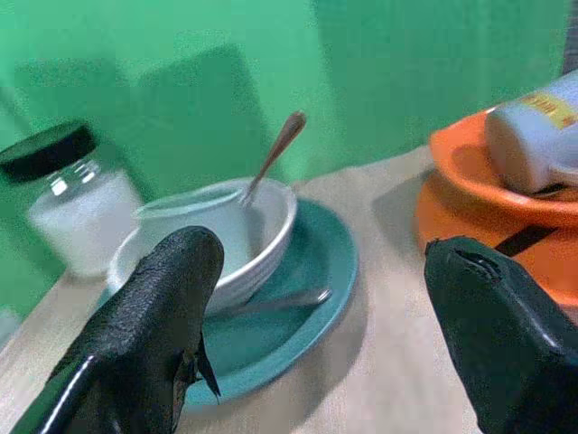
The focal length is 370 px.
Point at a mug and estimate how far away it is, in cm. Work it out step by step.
Position in the image: (530, 130)
Opposite edges: (531, 93), (531, 193)
Span in pixels = 193 - 93 = 100 px
Physical span: about 7.6 cm
Distance from the camera = focal length * physical span / span in pixels = 370 * 7.6 / 100 = 28.1 cm
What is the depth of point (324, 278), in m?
0.29
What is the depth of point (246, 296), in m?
0.28
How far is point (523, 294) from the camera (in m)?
0.07
